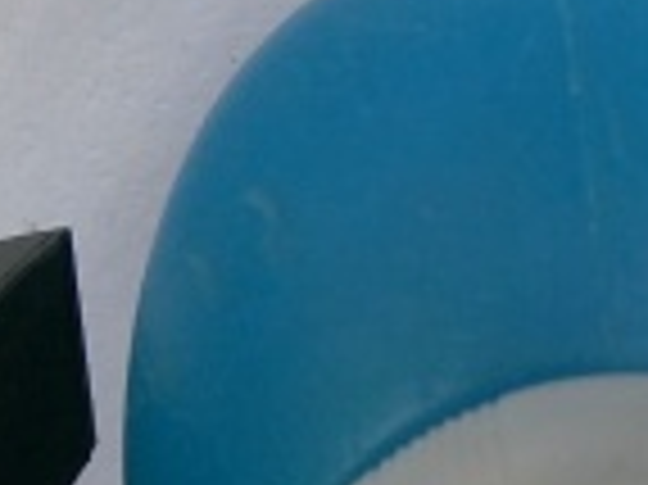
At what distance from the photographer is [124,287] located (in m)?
0.225

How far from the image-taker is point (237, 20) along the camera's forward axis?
21.1 centimetres

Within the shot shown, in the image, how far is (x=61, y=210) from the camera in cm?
22.2

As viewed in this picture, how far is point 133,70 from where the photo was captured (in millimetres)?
215
